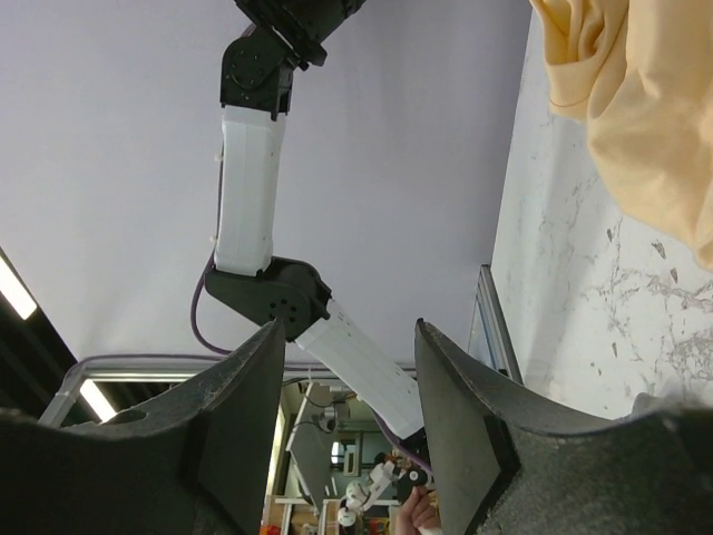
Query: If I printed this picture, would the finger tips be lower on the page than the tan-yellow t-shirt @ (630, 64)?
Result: Yes.
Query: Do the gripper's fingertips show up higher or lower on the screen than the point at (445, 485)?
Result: Higher.
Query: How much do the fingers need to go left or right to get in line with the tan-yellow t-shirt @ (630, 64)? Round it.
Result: Right 0.13 m.
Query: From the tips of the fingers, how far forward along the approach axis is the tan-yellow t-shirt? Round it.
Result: 0.12 m.
